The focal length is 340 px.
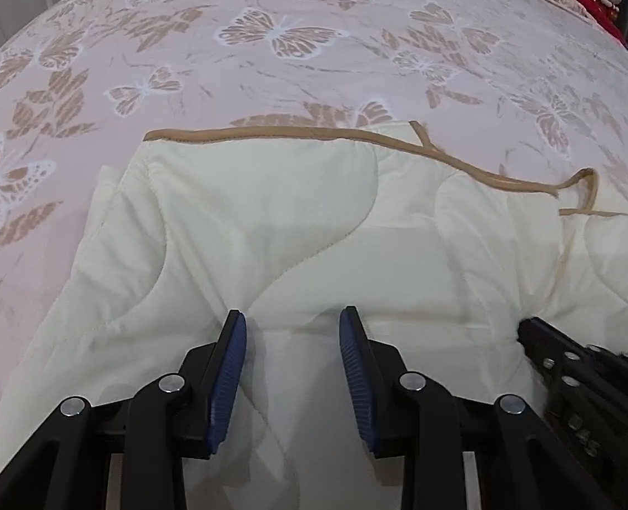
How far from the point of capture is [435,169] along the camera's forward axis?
166 mm

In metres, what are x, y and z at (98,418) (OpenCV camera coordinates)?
(-0.049, 0.039, 0.061)

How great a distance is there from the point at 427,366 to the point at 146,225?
0.405 ft

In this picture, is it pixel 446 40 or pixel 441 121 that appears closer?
pixel 441 121

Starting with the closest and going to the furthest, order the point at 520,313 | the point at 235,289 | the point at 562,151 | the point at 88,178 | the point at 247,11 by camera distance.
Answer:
1. the point at 235,289
2. the point at 520,313
3. the point at 88,178
4. the point at 562,151
5. the point at 247,11

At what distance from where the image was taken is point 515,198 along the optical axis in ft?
0.587

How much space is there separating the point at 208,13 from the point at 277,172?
1.038ft

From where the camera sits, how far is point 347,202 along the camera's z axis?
0.145 meters

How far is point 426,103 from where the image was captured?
0.862 ft

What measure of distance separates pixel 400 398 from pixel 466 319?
0.083 meters

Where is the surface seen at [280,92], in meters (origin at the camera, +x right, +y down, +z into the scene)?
(-0.025, -0.127, 0.246)

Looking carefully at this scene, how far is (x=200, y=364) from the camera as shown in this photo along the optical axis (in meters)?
0.080

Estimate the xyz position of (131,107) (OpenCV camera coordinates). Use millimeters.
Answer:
(-141, -113, 220)

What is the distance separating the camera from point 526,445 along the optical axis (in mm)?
51

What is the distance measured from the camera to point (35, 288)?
0.146 m

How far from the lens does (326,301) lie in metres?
0.130

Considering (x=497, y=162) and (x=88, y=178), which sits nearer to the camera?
(x=88, y=178)

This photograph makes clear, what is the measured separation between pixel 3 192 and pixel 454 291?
0.293m

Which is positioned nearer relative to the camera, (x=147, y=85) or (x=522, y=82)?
(x=147, y=85)

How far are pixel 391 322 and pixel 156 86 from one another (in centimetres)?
25.0

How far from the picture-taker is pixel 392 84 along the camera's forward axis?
0.271 meters

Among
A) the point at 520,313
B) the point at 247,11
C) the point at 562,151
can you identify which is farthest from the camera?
the point at 247,11

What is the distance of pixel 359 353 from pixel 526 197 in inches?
6.50
